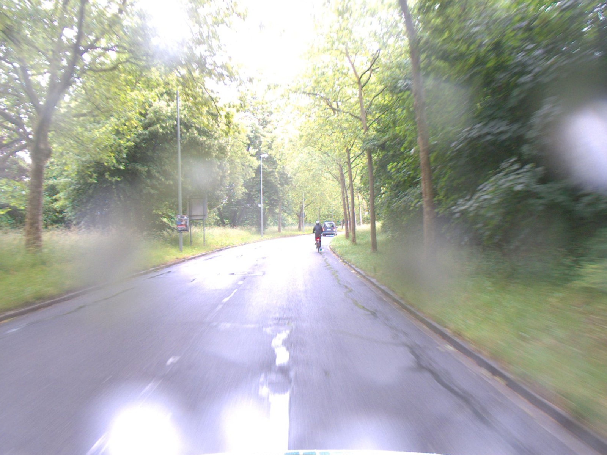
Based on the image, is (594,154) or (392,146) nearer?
(594,154)

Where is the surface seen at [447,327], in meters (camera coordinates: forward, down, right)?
(8.84, 1.38, 2.07)

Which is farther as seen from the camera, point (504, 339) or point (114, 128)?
point (114, 128)

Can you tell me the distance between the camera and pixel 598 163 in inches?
450

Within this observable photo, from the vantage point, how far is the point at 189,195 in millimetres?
37581

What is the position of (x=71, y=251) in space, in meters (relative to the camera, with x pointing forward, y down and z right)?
(22.97, 0.85, -8.71)

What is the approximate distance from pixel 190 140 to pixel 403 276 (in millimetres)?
23132

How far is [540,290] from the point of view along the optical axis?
10.7 meters

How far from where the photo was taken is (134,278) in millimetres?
18717

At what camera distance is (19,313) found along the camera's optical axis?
11.1 meters

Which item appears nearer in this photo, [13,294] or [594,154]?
[594,154]

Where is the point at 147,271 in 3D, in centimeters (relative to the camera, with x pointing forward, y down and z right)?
(2067, 142, -529)

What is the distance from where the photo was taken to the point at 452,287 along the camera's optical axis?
11.9m

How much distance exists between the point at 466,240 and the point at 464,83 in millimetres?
6480

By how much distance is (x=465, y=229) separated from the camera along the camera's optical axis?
19096 millimetres

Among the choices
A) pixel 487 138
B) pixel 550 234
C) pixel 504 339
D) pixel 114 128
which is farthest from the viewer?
pixel 114 128

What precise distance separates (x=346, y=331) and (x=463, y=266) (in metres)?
7.57

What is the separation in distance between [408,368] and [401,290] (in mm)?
6224

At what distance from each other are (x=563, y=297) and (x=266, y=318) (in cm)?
475

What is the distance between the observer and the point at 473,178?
69.9 feet

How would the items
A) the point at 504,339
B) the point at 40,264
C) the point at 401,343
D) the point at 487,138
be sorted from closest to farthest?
1. the point at 504,339
2. the point at 401,343
3. the point at 487,138
4. the point at 40,264

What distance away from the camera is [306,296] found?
13357 mm

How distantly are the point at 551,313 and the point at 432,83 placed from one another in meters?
10.9
